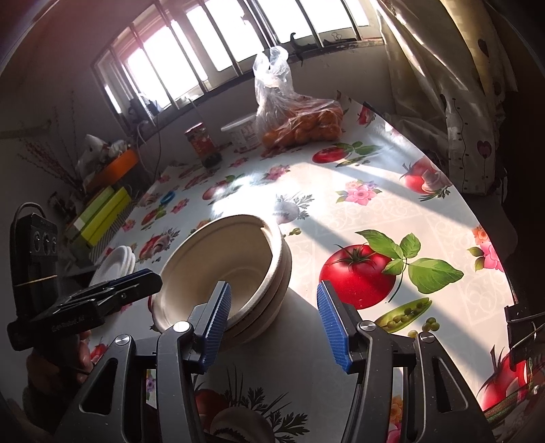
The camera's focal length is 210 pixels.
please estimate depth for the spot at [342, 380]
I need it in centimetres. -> 11.3 cm
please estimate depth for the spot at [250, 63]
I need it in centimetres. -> 55.9 cm
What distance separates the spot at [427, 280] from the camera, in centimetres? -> 13.4 cm
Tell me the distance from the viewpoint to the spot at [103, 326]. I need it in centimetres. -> 26.0 cm
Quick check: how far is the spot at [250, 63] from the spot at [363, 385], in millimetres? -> 822 mm
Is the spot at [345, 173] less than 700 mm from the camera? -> Yes
